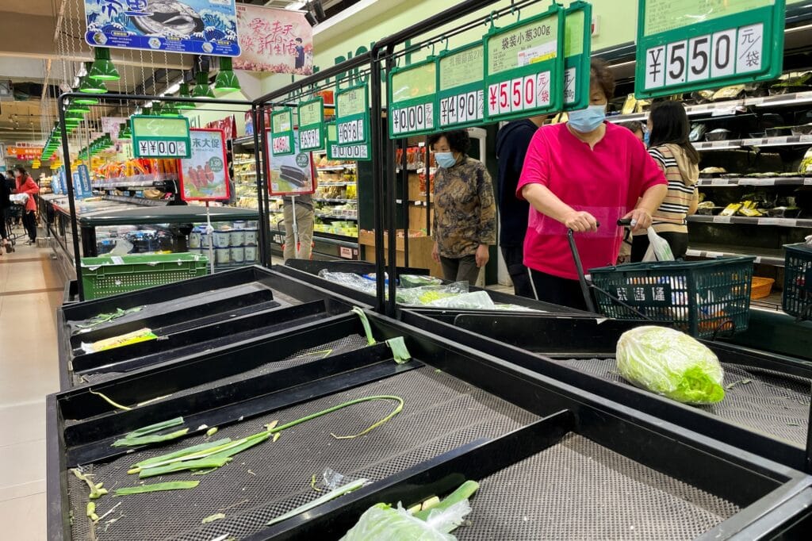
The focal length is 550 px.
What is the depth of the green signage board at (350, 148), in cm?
217.4
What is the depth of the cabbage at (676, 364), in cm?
128.7
